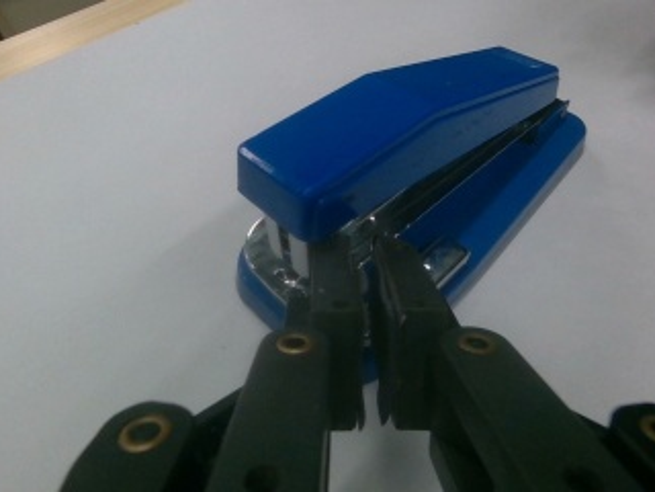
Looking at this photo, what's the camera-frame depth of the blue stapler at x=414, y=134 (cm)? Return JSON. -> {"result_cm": 9.7}
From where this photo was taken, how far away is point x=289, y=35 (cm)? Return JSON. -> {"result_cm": 23.5}
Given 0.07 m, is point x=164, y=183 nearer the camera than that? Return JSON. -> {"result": false}
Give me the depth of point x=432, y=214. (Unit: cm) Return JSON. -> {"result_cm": 12.7}
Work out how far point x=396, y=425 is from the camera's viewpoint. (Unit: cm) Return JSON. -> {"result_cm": 7.6}
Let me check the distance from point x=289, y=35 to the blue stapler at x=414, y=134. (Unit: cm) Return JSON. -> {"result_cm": 16.8}
